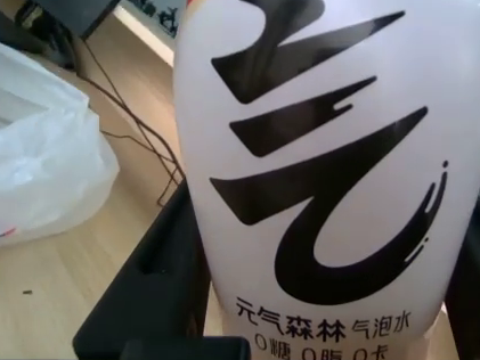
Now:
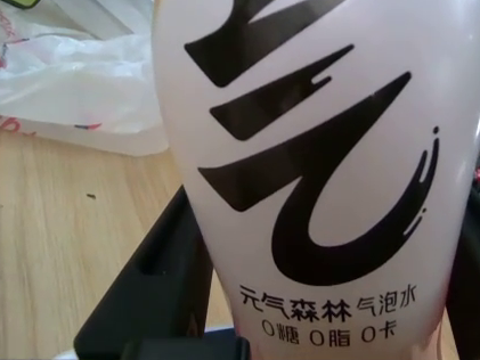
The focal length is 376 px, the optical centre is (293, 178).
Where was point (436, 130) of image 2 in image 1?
moved
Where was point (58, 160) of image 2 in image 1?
out of view
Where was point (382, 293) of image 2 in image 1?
moved
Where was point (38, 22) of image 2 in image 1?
out of view
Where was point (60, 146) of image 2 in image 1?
out of view
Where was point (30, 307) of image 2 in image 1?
out of view
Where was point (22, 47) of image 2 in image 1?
out of view
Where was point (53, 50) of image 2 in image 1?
out of view
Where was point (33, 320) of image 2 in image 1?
out of view
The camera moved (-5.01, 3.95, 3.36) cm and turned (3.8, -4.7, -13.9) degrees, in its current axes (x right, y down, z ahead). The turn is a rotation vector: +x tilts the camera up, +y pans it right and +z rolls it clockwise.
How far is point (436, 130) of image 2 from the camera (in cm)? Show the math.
In image 1: it moved, so can't triangulate
Depth ≈ 6.5 cm
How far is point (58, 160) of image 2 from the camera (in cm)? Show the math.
In image 1: out of view, so can't triangulate
Depth ≈ 22.2 cm
